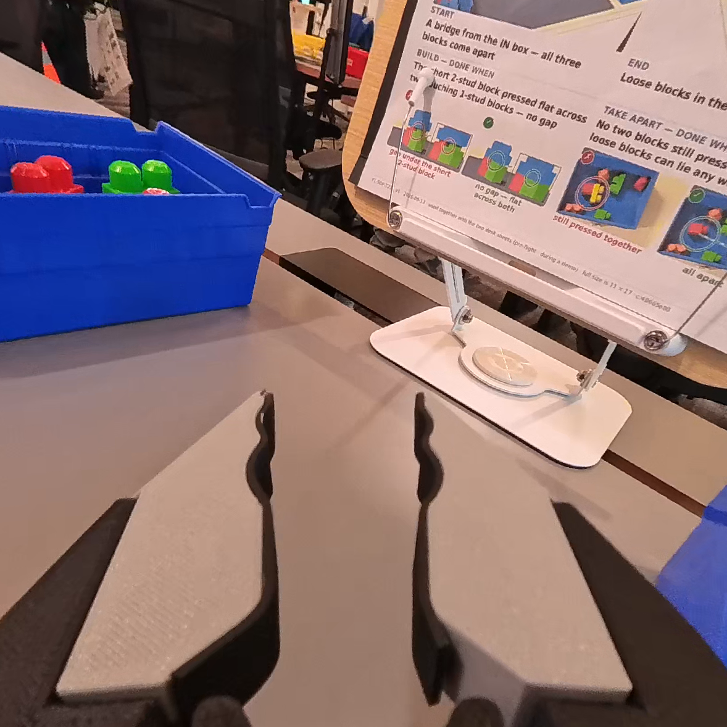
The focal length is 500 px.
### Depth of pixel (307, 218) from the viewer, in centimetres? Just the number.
74.7

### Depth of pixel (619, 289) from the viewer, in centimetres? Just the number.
31.9

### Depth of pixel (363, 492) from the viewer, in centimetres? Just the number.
30.6

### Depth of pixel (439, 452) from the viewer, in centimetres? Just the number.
10.6

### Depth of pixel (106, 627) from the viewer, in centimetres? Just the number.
6.3

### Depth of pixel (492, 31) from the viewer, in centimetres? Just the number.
35.0

